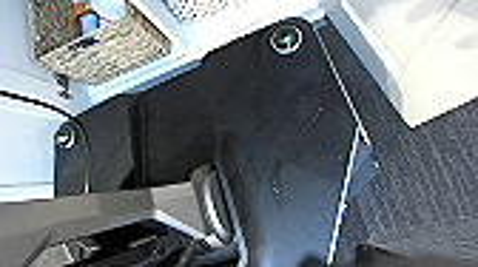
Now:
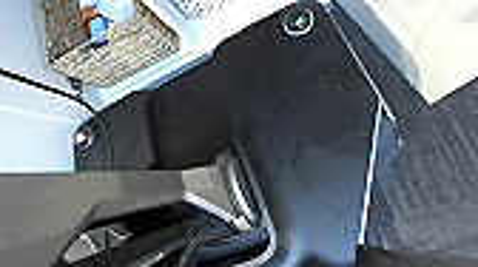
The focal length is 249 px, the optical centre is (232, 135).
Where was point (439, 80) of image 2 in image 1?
[420, 107]
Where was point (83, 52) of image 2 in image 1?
[72, 49]
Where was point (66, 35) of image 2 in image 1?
[56, 30]
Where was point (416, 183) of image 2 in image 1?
[393, 203]
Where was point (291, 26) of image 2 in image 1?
[279, 44]
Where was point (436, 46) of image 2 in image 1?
[418, 75]
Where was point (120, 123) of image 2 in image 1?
[104, 126]
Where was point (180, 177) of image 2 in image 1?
[151, 195]
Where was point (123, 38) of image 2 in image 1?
[114, 38]
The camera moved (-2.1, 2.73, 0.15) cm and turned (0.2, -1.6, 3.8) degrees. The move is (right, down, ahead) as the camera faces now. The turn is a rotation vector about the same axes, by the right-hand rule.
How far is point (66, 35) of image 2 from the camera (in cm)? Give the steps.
Same point in image 1: (56, 30)
Lens distortion: small
Corrected for the turn = (56, 30) rotated by (-0.2, 1.6, -3.8) degrees = (60, 44)
Shift in y = 44 − 35 = 9 px, too small to triangulate
Depth by eye ≈ 75.7 cm
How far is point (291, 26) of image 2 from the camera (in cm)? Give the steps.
Same point in image 1: (279, 44)
Lens distortion: small
Corrected for the turn = (279, 44) rotated by (-0.2, 1.6, -3.8) degrees = (280, 41)
Shift in y = 41 − 26 = 15 px
Pixels from centre = 41 − 135 = -94 px
Depth = (focal length × move down − pixels from centre × move ahead) ÷ shift = (249 × 2.73 − (-94) × 0.15) ÷ 15 = (679.77 − (-14.1)) ÷ 15 = 693.87 ÷ 15 = 46.3 cm
